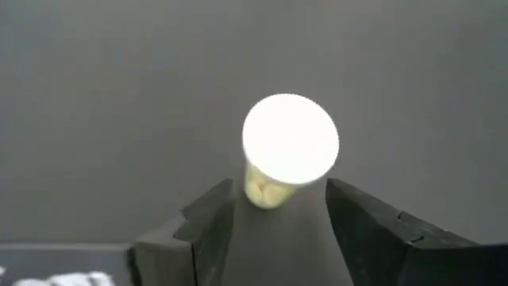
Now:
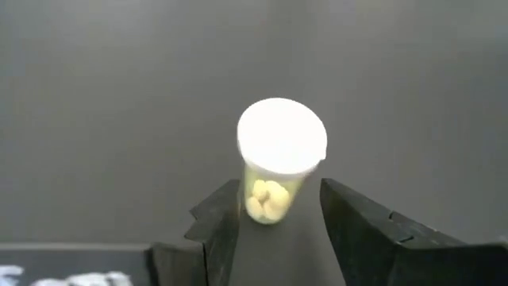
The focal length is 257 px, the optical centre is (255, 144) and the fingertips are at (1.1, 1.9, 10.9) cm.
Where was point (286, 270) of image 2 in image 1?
[288, 254]
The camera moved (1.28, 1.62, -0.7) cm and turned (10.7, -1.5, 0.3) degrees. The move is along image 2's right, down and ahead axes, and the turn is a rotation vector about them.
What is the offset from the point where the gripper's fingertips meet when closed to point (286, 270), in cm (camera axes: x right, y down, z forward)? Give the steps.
Same point in image 1: (288, 254)
Lens distortion: small
Corrected for the turn = (288, 254) rotated by (-10.7, 1.5, -0.3) degrees = (300, 317)
Parallax in y = 317 - 270 = 47 px
Pixels from centre = 317 - 144 = 173 px
Depth = (focal length * move down - pixels from centre * move ahead) / parallax = (257 * 1.62 - 173 * (-0.7)) / 47 = (416.34 - (-121.1)) / 47 = 537.44 / 47 = 11.4 cm
Right of the camera = (x - centre x) * depth / focal length = (286 - 255) * 11.4 / 257 = 1.4 cm
Down from the camera = (y - centre y) * depth / focal length = (270 - 144) * 11.4 / 257 = 5.6 cm
From the fingertips = (right, down, depth) - fingertips = (1.4, 5.6, 11.4) - (1.1, 1.9, 10.9) = (0.3, 3.7, 0.5) cm
If I closed now, would that point be between the fingertips? no
